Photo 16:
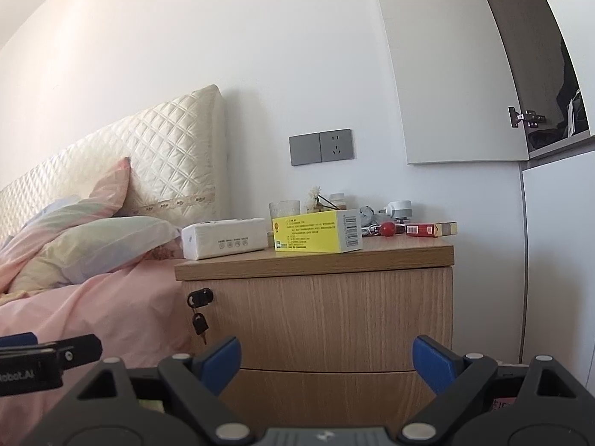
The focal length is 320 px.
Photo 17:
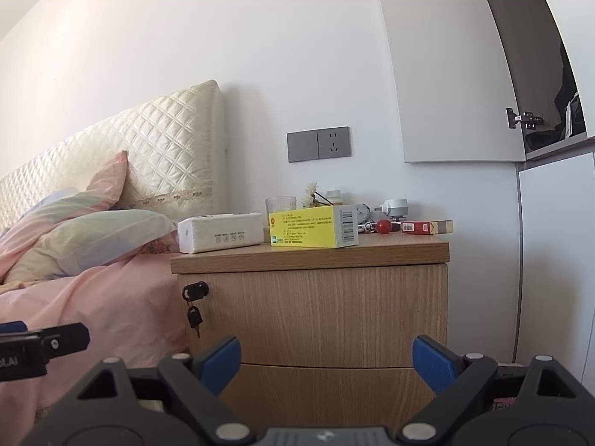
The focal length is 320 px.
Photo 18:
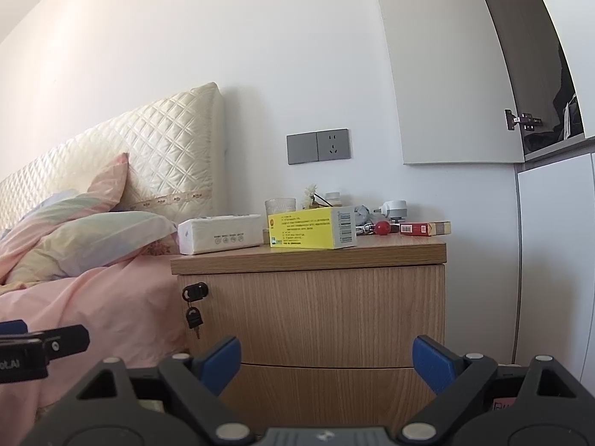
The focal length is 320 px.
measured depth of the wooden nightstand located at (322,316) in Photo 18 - 424 millimetres
